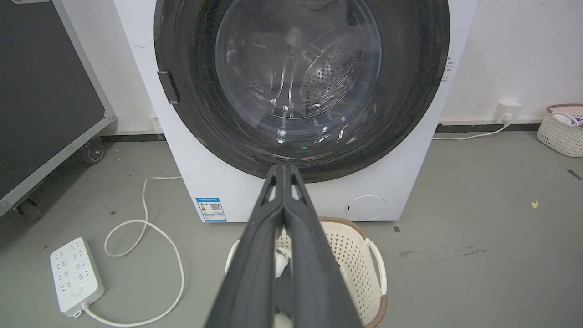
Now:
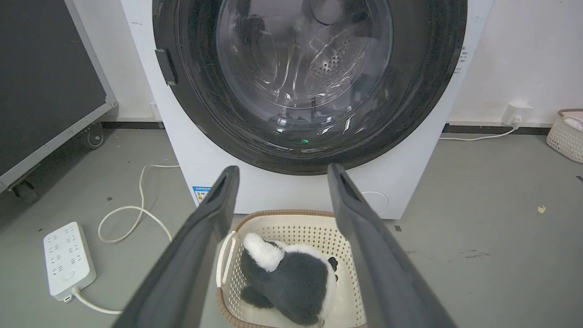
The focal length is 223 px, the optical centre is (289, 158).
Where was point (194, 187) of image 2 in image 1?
[197, 199]
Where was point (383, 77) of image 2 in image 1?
[374, 88]
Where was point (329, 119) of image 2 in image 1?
[324, 129]
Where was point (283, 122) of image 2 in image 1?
[282, 133]
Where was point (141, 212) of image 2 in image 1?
[145, 225]
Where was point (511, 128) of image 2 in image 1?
[502, 126]
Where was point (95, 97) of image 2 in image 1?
[94, 112]
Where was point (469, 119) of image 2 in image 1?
[461, 118]
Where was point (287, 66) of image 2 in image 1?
[282, 76]
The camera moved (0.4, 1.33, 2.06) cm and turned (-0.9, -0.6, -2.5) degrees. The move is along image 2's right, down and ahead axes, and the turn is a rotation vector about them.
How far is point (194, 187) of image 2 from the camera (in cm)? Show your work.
Match in image 1: (197, 199)
Lens distortion: small
Corrected for the turn = (197, 199) rotated by (0.9, 0.6, 2.5) degrees = (198, 191)
Disparity in x = 198 - 194 = 4 px, too small to triangulate
Depth by eye ≈ 61.4 cm
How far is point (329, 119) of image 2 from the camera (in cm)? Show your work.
Match in image 1: (324, 129)
Lens distortion: small
Corrected for the turn = (324, 129) rotated by (0.9, 0.6, 2.5) degrees = (328, 127)
Disparity in y = 127 - 119 = 8 px, too small to triangulate
Depth by eye ≈ 48.0 cm
